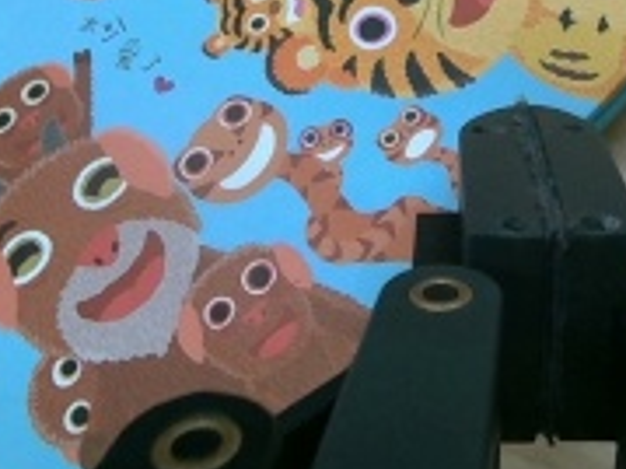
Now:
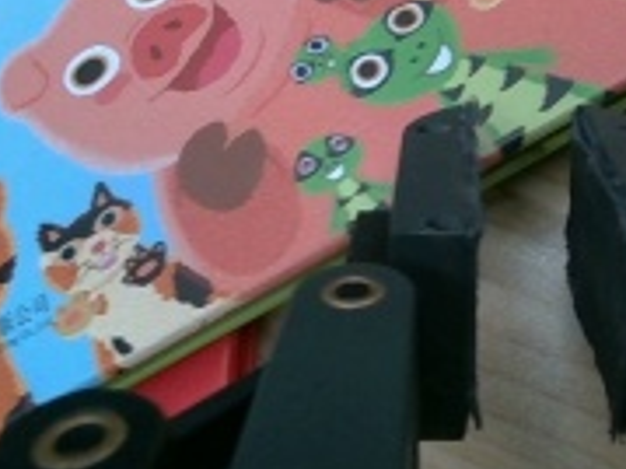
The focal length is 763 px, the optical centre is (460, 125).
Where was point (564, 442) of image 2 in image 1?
hidden
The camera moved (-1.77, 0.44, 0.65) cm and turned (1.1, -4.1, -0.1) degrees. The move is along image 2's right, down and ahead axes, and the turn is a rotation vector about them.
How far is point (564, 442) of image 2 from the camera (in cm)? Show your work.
Match in image 1: hidden, so can't triangulate
Estimated depth ~ 10.8 cm
